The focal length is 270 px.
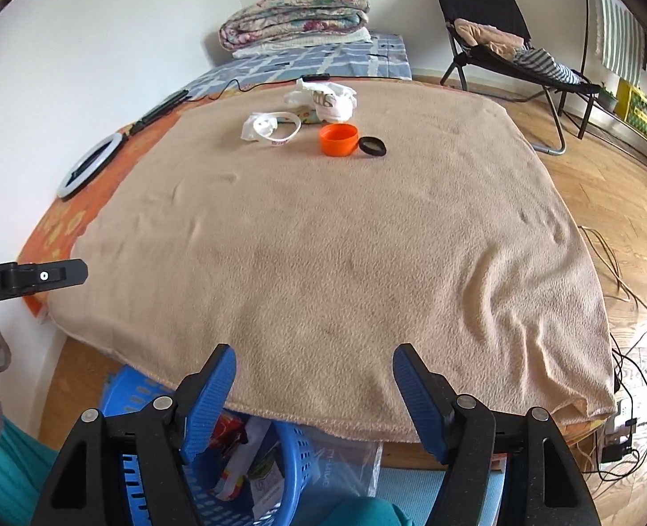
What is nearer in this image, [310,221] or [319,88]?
[310,221]

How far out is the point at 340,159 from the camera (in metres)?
0.286

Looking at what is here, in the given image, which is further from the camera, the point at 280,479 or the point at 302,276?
the point at 280,479

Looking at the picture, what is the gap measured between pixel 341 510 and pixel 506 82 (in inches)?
82.57

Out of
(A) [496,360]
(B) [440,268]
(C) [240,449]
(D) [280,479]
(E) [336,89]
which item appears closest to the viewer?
(A) [496,360]

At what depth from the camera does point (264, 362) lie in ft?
0.559

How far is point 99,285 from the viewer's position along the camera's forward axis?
234 millimetres

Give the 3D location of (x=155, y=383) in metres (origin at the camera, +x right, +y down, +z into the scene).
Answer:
(-0.207, 0.147, 0.267)

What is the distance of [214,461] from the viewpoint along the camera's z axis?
348 millimetres

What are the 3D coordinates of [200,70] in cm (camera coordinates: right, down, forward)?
(-60.8, -98.6, 103.4)

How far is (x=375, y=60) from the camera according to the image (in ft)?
2.143

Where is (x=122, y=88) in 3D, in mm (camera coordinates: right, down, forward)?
(-737, -664, 651)

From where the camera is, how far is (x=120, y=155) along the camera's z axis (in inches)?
19.15

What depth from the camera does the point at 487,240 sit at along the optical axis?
20.5 centimetres

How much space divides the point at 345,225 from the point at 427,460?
1.267 ft

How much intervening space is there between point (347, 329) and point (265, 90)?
1.632 ft

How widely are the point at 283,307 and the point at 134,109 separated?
1.093m

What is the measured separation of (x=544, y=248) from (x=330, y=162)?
0.238 m

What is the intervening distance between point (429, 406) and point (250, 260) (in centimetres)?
18.2

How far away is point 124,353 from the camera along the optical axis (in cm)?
18.3

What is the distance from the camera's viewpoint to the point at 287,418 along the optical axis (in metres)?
0.149

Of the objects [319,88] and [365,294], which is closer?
[365,294]

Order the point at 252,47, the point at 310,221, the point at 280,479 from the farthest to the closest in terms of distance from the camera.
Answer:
the point at 252,47
the point at 280,479
the point at 310,221
